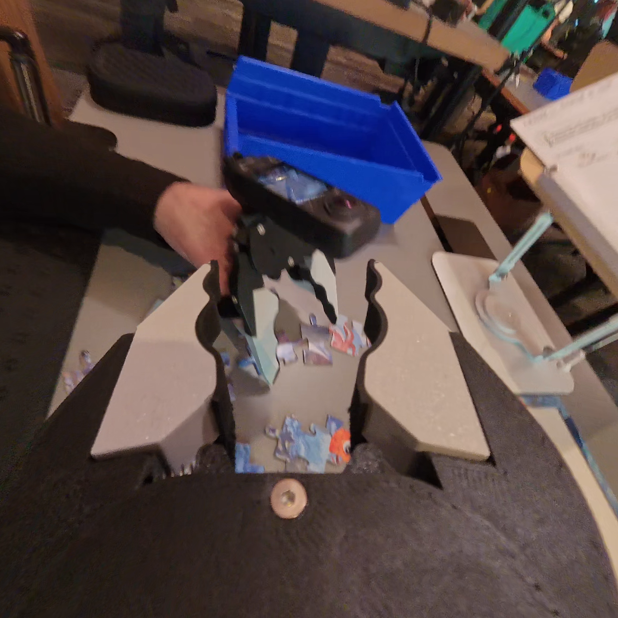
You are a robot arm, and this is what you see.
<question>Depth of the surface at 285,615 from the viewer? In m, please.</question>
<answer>Close to 0.041 metres.</answer>
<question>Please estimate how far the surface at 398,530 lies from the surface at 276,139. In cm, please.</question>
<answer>My estimate is 59.1 centimetres.</answer>
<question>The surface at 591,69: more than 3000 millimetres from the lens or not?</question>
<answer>No.</answer>
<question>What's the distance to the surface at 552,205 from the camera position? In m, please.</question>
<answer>The surface at 552,205 sits about 0.364 metres away.</answer>
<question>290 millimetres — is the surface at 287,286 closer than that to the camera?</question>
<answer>No.</answer>
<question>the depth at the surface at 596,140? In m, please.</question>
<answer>Somewhere near 0.365 metres.</answer>
